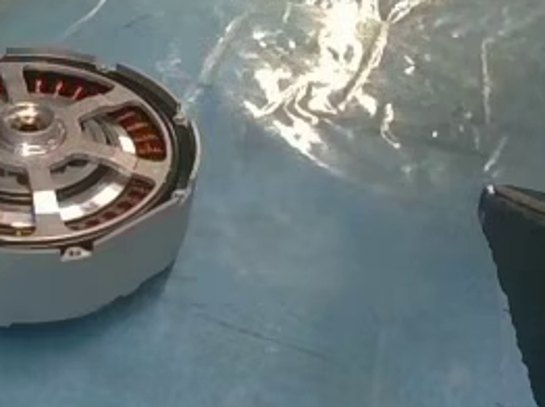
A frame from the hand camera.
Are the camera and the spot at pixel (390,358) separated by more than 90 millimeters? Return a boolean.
true
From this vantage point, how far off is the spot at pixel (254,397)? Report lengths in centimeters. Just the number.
19.9
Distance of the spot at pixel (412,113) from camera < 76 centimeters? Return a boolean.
true
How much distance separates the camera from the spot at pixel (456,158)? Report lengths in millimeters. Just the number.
292
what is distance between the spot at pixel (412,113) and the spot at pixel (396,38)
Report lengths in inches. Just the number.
2.3
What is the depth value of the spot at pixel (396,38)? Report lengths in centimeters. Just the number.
35.5
